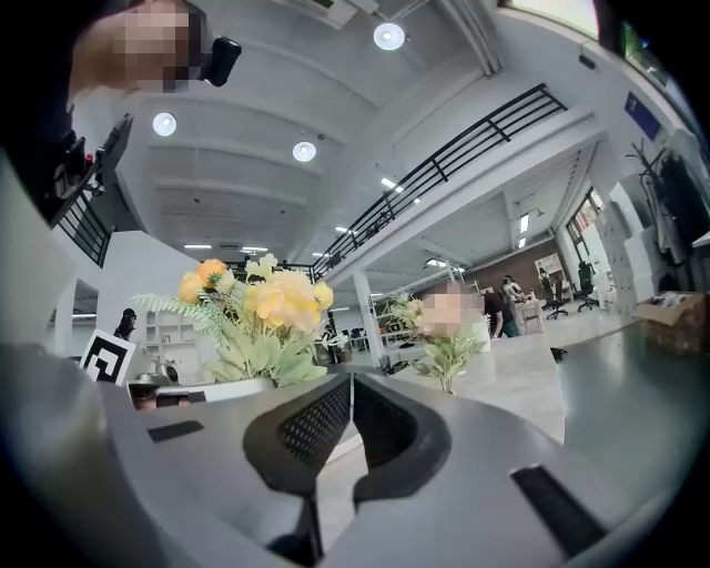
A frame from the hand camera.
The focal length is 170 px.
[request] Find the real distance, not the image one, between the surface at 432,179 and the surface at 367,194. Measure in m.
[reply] 3.398 m
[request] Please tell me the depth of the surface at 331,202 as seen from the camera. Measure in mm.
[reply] 5113 mm
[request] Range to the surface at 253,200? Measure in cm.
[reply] 482.2 cm
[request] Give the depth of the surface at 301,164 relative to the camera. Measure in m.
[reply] 4.179 m
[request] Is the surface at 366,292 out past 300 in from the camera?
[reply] no
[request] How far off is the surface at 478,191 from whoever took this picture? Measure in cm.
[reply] 185.7 cm
